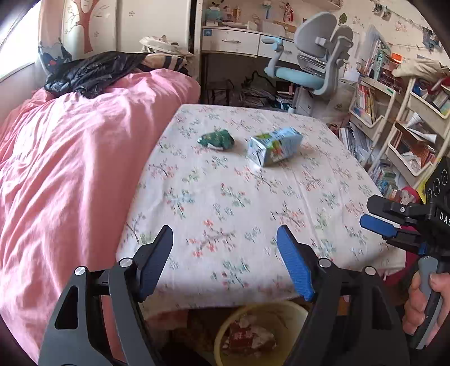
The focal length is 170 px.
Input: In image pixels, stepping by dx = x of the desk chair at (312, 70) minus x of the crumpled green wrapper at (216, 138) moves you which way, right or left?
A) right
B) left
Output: A
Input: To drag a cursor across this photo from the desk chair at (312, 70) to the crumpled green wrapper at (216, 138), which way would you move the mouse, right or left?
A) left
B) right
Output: A
